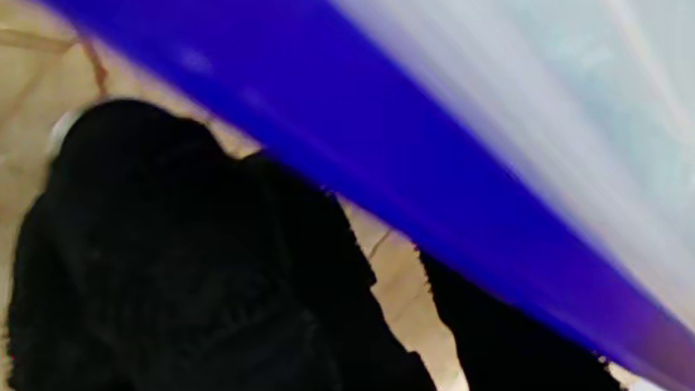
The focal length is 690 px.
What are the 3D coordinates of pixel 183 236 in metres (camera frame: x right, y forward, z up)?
(-0.015, 0.069, -0.004)

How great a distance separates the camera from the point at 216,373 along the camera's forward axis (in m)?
0.066

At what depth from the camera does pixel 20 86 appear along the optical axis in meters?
0.115

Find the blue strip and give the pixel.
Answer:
(285, 82)

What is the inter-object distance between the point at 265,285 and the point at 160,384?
0.013 metres

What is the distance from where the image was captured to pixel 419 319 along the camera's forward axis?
0.652 feet

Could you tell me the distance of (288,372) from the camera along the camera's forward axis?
6.7 cm

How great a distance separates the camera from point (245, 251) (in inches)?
2.71

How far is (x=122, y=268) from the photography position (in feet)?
0.222

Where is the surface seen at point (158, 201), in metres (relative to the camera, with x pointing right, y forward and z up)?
(-0.018, 0.071, -0.001)

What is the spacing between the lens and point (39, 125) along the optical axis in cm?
11.9

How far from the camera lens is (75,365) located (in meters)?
0.080
